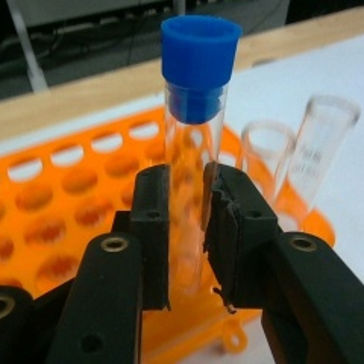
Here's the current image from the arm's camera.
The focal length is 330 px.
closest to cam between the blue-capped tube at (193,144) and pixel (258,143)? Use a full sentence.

Weighing the blue-capped tube at (193,144) against pixel (258,143) for camera distance, the nearer is the blue-capped tube at (193,144).

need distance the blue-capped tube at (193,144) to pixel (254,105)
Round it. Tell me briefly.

Straight-line distance, the blue-capped tube at (193,144) to pixel (254,105): 24 cm.

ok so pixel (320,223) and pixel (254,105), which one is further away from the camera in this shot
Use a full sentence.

From the camera's viewpoint, the farther of pixel (320,223) and pixel (254,105) is pixel (254,105).

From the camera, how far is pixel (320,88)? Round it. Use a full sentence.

The camera depth at pixel (320,88) is 31 cm.

